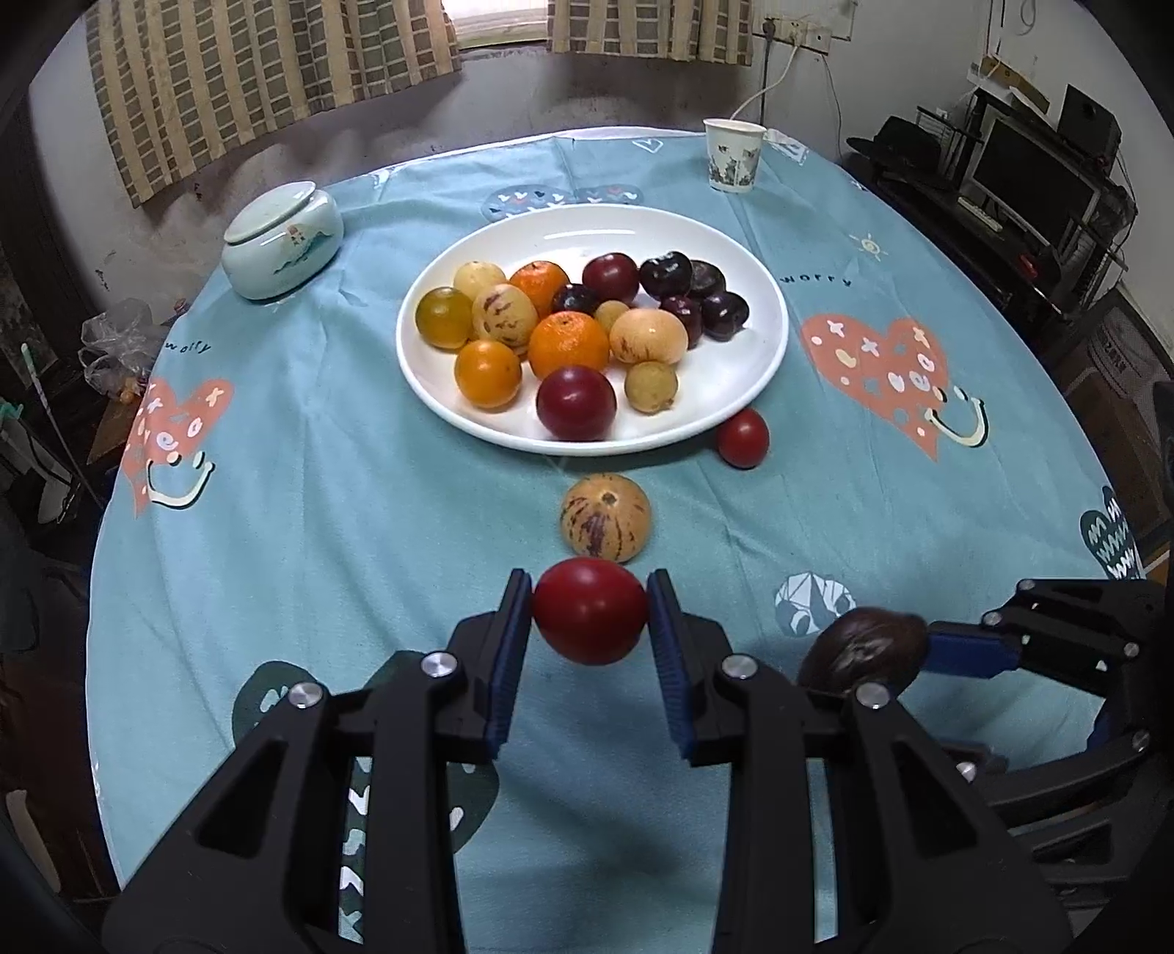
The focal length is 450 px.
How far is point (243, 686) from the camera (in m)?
0.165
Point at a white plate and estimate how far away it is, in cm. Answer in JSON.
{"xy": [723, 376], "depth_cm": 26.0}
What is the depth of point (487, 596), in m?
0.203
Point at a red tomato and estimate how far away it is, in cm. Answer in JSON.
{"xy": [588, 607], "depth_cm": 10.9}
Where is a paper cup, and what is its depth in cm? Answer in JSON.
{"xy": [735, 144], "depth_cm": 37.6}
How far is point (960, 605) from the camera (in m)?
0.187
